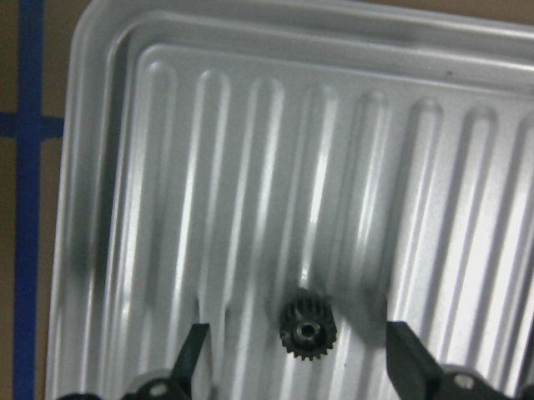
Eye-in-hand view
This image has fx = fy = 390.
Checking: how far is the small black gear from my camera right now?
Options: 0.28m | 0.50m | 0.15m | 0.91m
0.15m
